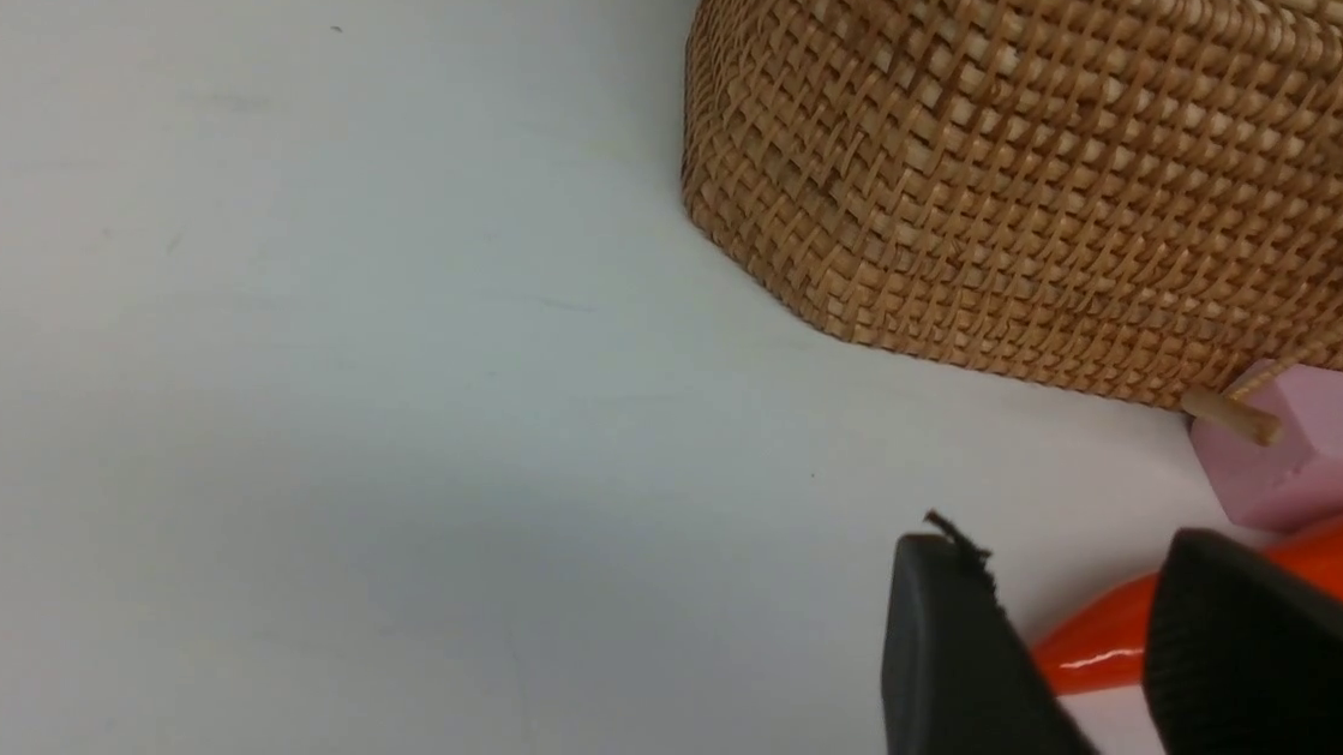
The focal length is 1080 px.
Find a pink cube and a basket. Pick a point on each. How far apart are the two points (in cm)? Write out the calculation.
Pink cube: at (1289, 483), depth ≈ 29.3 cm
Basket: at (1044, 153), depth ≈ 26.4 cm
Difference in the image plane ≈ 11.4 cm
Depth difference = 29.3 - 26.4 = 2.9 cm
Total distance = √(difference in the image plane² + depth difference²) = √(11.4² + 2.9²) = 11.8 cm
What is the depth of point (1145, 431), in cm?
32.5
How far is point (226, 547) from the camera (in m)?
0.214
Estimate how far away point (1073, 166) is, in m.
0.267
